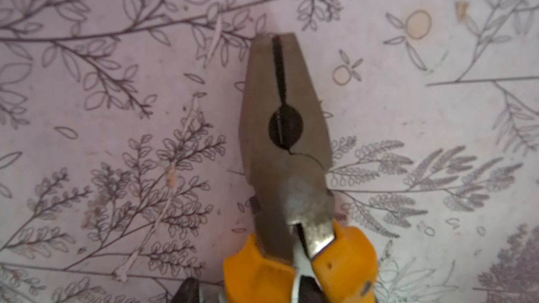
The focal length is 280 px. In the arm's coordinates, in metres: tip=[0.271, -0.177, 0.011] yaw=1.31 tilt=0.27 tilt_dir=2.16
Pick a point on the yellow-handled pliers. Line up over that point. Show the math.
Yellow-handled pliers: at (343, 271)
Spot straight below the gripper: (247, 293)
Offset right in the image: about 0.027 m
Offset up in the image: about 0.014 m
Image right, in the arm's axes = (cos(yaw), sin(yaw)) = (cos(1.31), sin(1.31)) = (0.258, 0.966)
Image up, in the arm's axes = (-sin(yaw), cos(yaw)) = (-0.966, 0.258)
Move = offset right * image right + offset up * image up = 0.027 * (0.258, 0.966) + 0.014 * (-0.966, 0.258) = (-0.007, 0.030) m
Goal = tip + move = (0.271, -0.177) + (-0.007, 0.030) = (0.264, -0.147) m
Length of the move = sqrt((-0.007)^2 + 0.030^2) = 0.031 m
Already lined up (within 0.02 m)? 0.031 >= 0.02, so no
